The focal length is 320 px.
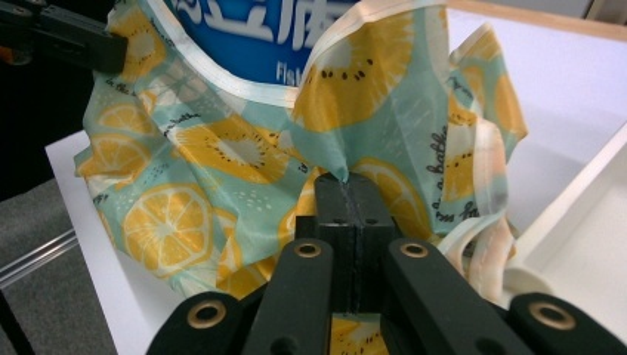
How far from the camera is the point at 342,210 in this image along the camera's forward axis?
8.6 cm

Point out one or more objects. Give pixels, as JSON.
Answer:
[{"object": "bag", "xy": [192, 148]}, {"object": "packet", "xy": [259, 30]}]

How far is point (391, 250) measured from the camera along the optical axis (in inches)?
2.70

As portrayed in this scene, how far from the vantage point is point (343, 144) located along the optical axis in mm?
102

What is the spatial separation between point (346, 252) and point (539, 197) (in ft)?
0.602

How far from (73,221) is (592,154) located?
37.8 cm

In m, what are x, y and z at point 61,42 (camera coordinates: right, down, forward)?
(-0.138, -0.074, 0.176)

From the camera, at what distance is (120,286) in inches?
7.75

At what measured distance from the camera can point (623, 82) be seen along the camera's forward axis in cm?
27.8

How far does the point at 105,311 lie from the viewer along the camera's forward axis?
0.614 feet

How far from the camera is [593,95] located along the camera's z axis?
0.883 feet

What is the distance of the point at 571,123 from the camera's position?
0.248 metres

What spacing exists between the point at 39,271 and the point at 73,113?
20.58 inches

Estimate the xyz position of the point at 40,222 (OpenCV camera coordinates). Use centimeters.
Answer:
(-97.3, 16.2, 114.0)

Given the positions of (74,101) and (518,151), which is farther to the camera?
(74,101)

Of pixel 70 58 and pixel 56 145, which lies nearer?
pixel 70 58

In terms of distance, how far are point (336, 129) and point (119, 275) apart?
0.183 meters

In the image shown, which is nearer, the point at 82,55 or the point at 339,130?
the point at 339,130
